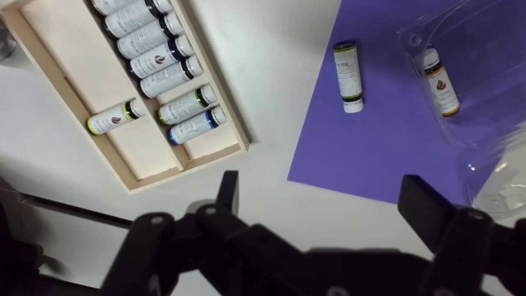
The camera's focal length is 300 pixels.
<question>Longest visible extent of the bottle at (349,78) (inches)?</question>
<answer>approx. 3.2in</answer>
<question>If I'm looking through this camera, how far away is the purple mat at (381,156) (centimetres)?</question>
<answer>approx. 39.8cm</answer>
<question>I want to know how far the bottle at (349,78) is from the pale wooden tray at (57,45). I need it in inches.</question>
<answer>approx. 13.5in</answer>
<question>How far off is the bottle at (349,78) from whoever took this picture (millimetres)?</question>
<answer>approx. 336mm</answer>
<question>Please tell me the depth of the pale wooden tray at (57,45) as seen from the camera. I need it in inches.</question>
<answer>approx. 14.1in</answer>
